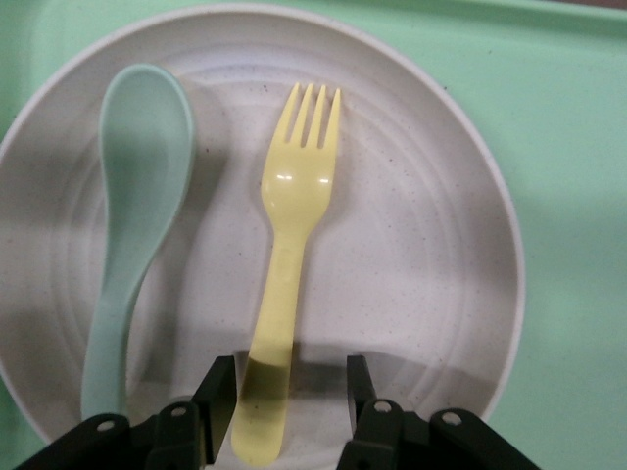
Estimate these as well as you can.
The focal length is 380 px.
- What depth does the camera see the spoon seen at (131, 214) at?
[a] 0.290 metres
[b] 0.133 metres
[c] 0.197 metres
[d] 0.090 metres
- b
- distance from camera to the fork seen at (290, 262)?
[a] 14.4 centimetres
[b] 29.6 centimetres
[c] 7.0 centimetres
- a
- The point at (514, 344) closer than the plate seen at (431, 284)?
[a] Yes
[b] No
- a
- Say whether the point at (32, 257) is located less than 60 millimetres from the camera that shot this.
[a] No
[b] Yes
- a
